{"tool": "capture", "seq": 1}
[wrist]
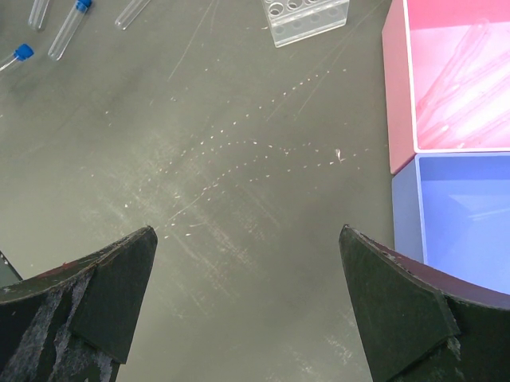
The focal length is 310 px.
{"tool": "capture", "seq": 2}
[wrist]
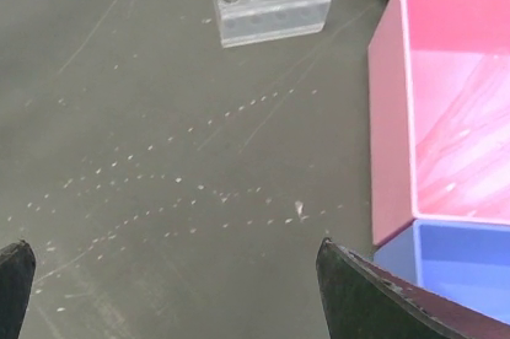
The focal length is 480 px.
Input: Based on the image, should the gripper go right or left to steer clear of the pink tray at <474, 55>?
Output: left
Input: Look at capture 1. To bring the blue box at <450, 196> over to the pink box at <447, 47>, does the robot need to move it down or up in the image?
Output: up
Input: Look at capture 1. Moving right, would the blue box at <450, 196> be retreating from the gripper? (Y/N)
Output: Y
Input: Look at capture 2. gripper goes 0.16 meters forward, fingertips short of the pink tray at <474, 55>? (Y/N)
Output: Y
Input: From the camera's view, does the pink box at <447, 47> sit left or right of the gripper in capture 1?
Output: right
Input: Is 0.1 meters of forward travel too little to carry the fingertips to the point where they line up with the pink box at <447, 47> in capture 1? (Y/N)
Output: Y
